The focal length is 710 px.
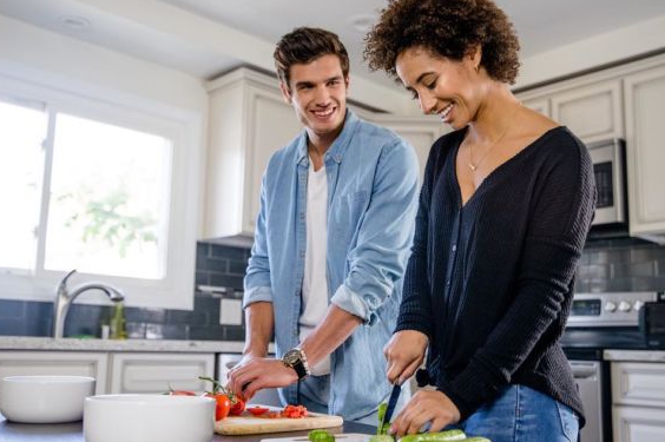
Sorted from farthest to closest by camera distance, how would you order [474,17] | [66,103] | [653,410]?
[66,103], [653,410], [474,17]

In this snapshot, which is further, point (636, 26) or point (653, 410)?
point (636, 26)

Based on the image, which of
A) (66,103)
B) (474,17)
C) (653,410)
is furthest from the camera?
(66,103)

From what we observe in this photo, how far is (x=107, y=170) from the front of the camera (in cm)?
376

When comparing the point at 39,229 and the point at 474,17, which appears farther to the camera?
the point at 39,229

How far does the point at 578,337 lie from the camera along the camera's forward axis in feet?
13.0

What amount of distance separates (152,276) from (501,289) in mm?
3009

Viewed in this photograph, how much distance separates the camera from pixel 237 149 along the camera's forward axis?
3840 millimetres

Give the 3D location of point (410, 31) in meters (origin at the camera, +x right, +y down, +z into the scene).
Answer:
(0.14, -0.33, 1.23)

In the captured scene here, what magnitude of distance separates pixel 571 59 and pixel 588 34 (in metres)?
0.16

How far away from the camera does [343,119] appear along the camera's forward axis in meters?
1.65

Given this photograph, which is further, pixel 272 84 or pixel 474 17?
pixel 272 84

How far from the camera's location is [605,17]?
367 cm

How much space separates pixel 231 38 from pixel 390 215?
2.59 m

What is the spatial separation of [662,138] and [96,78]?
2.90 m

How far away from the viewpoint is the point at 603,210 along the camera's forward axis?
3.73m

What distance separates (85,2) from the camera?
3204mm

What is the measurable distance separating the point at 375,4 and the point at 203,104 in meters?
1.16

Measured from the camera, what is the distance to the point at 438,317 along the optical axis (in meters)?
1.19

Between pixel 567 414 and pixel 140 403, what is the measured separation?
63 centimetres

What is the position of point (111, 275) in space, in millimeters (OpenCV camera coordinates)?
(-1126, 277, 3628)

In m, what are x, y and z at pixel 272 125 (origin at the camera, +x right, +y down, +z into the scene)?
(-0.33, -0.53, 3.94)

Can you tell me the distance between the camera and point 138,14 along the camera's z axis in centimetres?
340
